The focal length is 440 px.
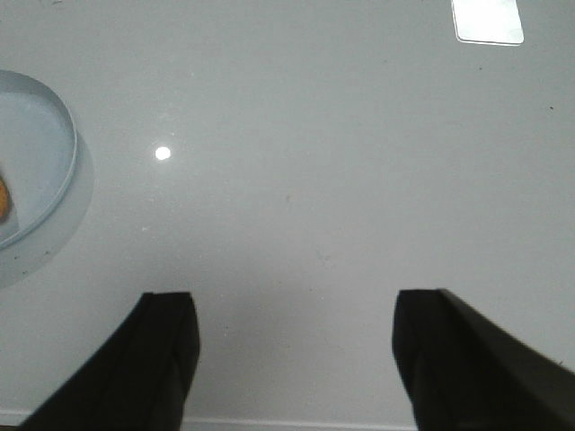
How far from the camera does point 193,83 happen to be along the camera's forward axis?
43.5cm

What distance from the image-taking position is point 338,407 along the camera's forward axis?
322 millimetres

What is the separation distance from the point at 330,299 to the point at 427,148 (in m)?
0.173

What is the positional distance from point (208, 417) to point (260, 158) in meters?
0.214

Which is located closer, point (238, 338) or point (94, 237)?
point (238, 338)

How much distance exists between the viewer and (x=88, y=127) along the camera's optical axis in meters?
0.409

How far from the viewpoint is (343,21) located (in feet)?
1.572

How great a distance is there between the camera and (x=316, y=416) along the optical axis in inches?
12.57

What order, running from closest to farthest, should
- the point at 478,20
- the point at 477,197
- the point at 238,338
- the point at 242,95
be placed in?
1. the point at 238,338
2. the point at 477,197
3. the point at 242,95
4. the point at 478,20

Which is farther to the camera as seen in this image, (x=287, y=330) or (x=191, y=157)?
(x=191, y=157)

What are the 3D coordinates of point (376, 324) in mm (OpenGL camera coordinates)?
(72, -94, -348)

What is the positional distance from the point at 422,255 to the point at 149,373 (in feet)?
1.059

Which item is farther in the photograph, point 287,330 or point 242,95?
point 242,95

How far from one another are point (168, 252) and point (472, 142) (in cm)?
29.6

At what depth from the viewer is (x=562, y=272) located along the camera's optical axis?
373mm

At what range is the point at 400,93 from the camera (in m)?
0.442

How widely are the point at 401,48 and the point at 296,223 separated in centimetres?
23.0

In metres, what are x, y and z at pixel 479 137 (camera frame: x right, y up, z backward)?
(0.186, 0.064, -0.425)

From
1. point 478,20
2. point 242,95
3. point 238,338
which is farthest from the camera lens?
point 478,20

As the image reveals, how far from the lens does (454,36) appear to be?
47.8 cm

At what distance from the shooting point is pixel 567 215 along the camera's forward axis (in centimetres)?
39.5

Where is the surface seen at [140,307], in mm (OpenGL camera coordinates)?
(-34, -24, -105)

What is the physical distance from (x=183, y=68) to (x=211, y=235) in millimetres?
181
